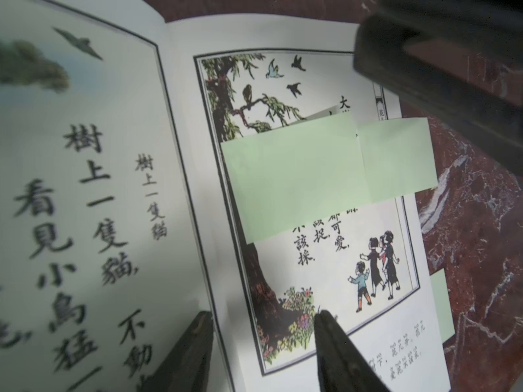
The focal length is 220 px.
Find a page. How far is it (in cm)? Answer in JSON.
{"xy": [40, 113], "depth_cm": 7.6}
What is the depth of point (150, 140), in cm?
10.0
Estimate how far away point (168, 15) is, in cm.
11.4
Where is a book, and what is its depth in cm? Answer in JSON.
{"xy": [101, 100], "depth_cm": 8.7}
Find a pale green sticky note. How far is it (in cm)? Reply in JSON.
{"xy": [438, 278], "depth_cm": 18.0}
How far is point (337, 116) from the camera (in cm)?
14.5
